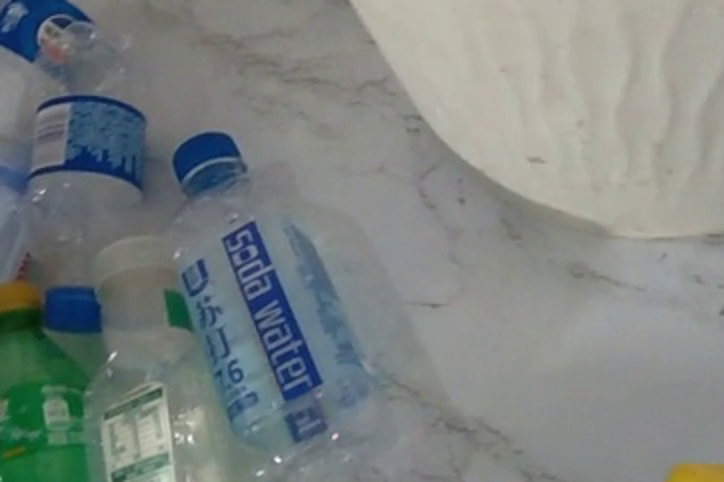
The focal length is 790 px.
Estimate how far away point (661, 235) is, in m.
0.311
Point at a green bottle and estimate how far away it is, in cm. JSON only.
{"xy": [21, 421], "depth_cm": 32.7}
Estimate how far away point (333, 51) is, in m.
0.414
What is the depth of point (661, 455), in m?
0.287
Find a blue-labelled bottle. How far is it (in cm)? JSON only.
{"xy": [287, 291], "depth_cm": 30.7}
